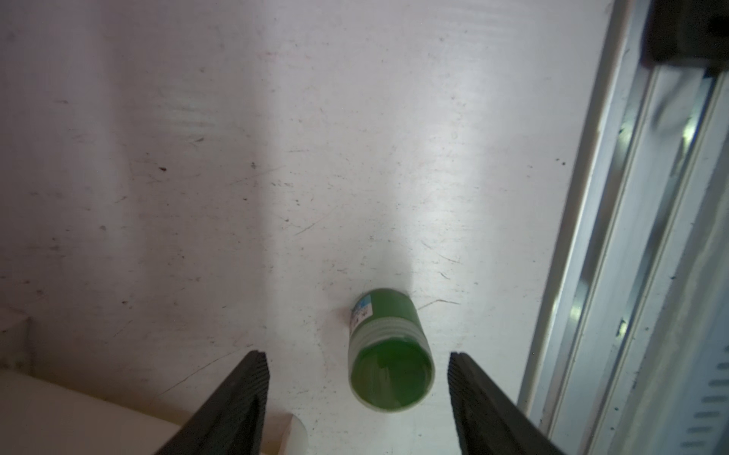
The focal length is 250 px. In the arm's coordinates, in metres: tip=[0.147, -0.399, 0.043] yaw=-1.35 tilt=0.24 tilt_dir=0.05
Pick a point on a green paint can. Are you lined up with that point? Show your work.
Green paint can: at (388, 351)
Going straight down, the gripper lands at: (364, 367)
Gap right in the picture ≈ 0.008 m
Gap up in the picture ≈ 0.008 m
Picture right, in the arm's axes = (cos(yaw), sin(yaw)) = (cos(-1.35), sin(-1.35)) = (0.219, -0.976)
Picture up, in the arm's axes = (-sin(yaw), cos(yaw)) = (0.976, 0.219)
Move = gap right × picture right + gap up × picture up = 0.008 × (0.219, -0.976) + 0.008 × (0.976, 0.219) = (0.010, -0.006) m
Goal = tip + move = (0.147, -0.399) + (0.010, -0.006) = (0.157, -0.405) m
Length of the move = √(0.010² + (-0.006)²) = 0.012 m
Lined up (within 0.02 m)? 0.012 < 0.02, so yes
